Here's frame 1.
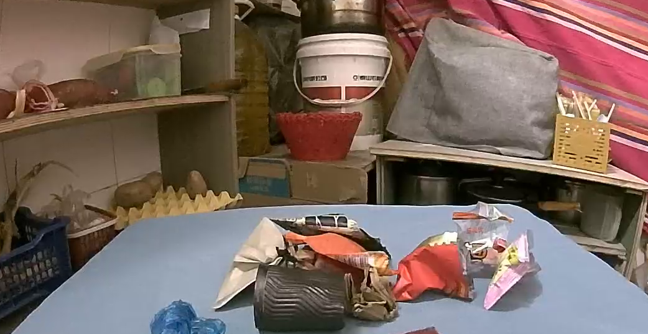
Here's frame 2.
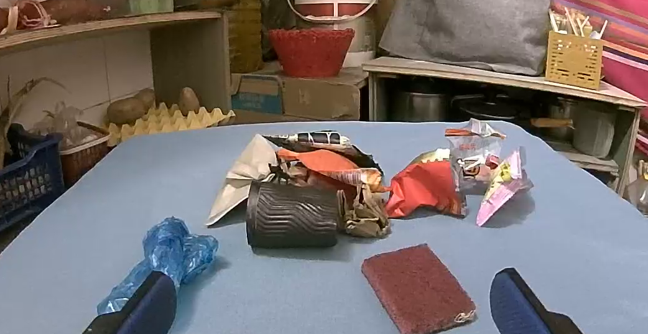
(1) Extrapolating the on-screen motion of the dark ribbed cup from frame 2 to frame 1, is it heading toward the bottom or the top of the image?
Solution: The bottom
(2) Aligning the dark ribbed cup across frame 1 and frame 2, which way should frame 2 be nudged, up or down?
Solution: Down
